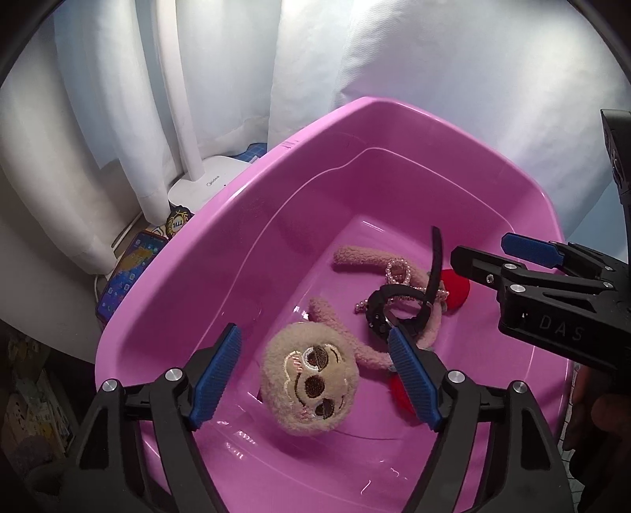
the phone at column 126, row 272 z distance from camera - 27.9 cm
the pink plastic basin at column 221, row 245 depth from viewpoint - 12.6 cm
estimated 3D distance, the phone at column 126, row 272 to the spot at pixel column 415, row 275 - 40.3 cm
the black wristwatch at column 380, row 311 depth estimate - 23.7 cm
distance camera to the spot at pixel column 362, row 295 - 29.6 cm
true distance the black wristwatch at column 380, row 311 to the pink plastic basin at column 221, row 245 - 17.2 cm
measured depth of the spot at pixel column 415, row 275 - 28.1 cm
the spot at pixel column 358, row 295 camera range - 29.6 cm
